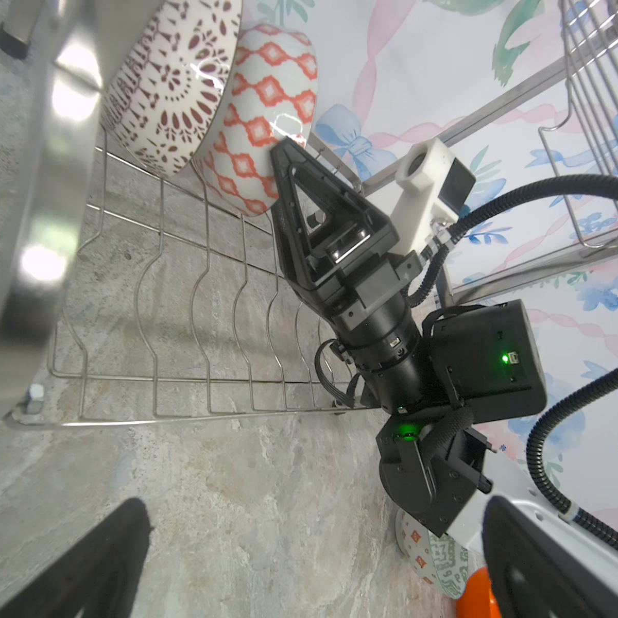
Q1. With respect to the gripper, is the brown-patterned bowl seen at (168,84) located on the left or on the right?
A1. left

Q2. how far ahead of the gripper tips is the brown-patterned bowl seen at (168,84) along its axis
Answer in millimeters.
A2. about 127 millimeters

